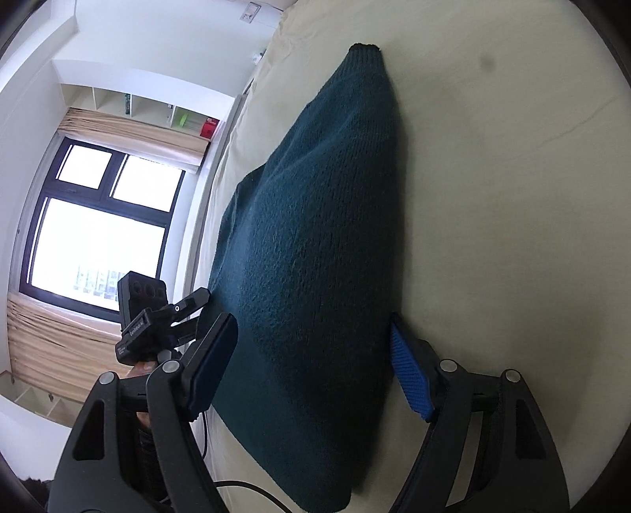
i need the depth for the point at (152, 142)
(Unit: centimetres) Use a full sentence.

From the viewpoint of this photo, the point at (152, 142) is 184.6 centimetres away.

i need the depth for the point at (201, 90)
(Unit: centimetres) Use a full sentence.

From the viewpoint of this photo, the point at (201, 90) is 147.4 centimetres away.

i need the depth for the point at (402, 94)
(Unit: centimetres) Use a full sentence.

From the viewpoint of this photo, the point at (402, 94) is 13.3 centimetres away.

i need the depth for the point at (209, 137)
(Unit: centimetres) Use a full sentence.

From the viewpoint of this photo, the point at (209, 137) is 210.8 centimetres away.

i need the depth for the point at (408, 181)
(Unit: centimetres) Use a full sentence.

From the viewpoint of this photo, the point at (408, 181) is 12.1 centimetres away.

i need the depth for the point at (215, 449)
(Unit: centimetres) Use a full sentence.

From the viewpoint of this photo, the point at (215, 449) is 27.1 centimetres away.

